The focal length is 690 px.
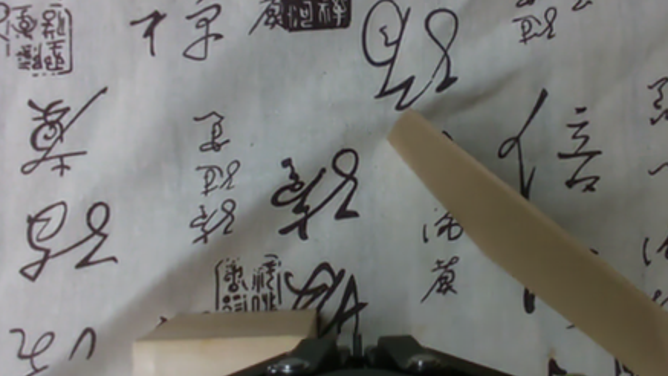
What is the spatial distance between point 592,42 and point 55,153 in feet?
0.766

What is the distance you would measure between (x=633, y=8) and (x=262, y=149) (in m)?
0.171

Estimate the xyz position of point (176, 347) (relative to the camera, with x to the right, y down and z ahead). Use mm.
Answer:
(-55, 56, 251)

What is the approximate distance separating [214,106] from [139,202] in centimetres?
5.1

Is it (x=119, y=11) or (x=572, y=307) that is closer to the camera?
(x=572, y=307)

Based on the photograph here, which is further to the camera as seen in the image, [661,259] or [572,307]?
[661,259]

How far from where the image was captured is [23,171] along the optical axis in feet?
0.978

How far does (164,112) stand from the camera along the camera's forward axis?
0.296 meters

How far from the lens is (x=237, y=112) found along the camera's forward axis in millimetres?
295

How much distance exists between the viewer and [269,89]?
0.295m

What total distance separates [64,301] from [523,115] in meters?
0.207

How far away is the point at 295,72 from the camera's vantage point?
11.59 inches

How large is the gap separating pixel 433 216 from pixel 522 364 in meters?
0.071

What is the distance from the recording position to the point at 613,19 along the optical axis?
29.1cm

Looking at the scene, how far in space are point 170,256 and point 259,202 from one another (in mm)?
43

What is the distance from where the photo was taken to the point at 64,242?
0.296 meters

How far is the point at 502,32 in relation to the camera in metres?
0.292

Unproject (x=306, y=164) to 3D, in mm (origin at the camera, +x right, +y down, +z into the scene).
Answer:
(-12, -10, 294)

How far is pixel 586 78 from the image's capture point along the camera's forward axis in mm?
291

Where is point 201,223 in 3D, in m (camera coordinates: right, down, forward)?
(-0.056, 0.015, 0.295)
